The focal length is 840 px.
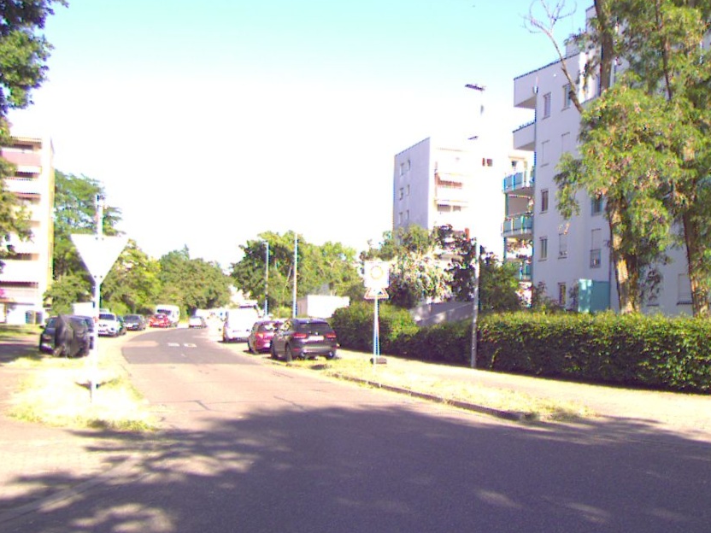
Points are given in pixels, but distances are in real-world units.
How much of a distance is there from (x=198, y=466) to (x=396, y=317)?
2585cm

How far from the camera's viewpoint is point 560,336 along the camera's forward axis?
21.5 m

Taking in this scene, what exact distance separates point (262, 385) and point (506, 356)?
919cm

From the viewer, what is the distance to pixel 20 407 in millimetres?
12296

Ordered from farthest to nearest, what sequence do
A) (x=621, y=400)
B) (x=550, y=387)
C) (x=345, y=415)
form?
1. (x=550, y=387)
2. (x=621, y=400)
3. (x=345, y=415)

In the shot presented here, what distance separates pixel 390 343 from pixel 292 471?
26.3 metres

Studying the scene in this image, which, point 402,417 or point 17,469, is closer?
point 17,469

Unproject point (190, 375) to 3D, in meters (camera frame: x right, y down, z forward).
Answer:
(-4.08, 2.63, 21.20)

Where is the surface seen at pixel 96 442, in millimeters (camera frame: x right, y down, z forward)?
(-3133, 2069, 10426)

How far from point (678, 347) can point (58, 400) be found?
12276 millimetres

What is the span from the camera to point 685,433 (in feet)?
39.2

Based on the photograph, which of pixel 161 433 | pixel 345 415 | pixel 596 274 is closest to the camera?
pixel 161 433

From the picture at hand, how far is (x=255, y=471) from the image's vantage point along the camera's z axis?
8521 millimetres

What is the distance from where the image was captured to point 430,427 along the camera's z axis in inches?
463

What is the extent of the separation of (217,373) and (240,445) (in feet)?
38.5

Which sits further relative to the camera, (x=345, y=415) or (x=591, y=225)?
(x=591, y=225)

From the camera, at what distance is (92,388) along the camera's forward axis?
16.1m

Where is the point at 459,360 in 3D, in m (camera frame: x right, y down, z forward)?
(3.35, 2.91, 26.63)

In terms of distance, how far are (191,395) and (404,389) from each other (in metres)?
4.80

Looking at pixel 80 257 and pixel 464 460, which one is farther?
pixel 80 257

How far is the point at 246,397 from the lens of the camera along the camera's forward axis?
15.9 m

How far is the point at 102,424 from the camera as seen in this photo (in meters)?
11.9

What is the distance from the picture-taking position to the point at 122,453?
9734 millimetres
